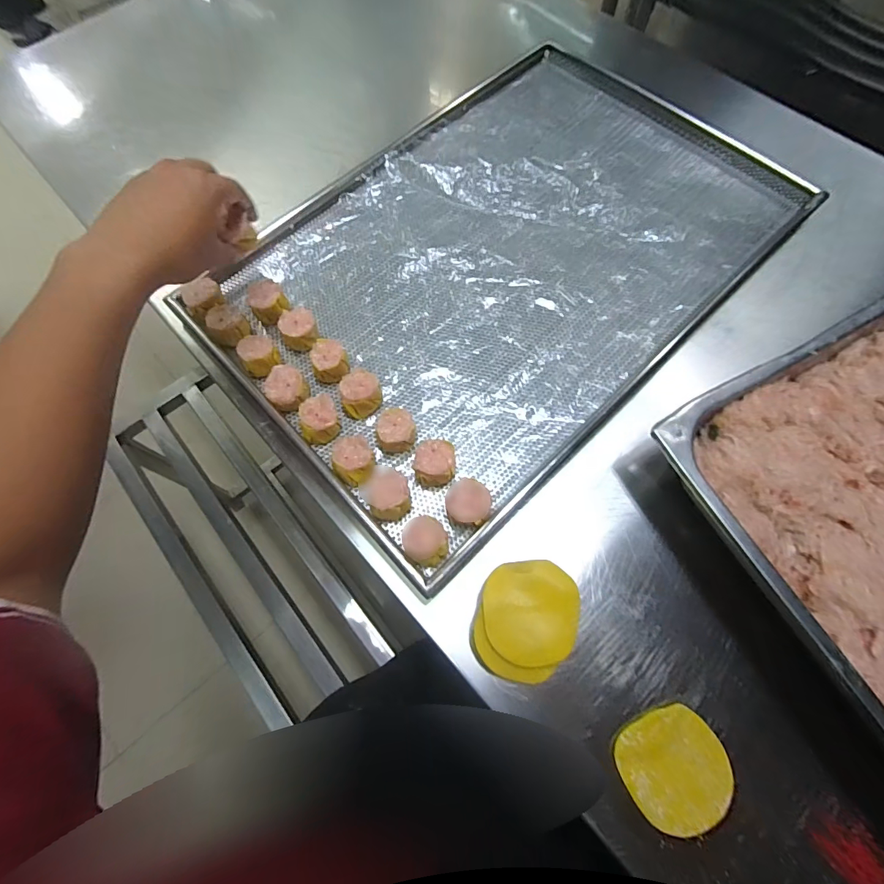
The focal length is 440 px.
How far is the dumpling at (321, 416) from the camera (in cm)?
41.6
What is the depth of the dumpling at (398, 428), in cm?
41.2
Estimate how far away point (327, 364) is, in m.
0.430
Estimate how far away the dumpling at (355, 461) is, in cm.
40.1
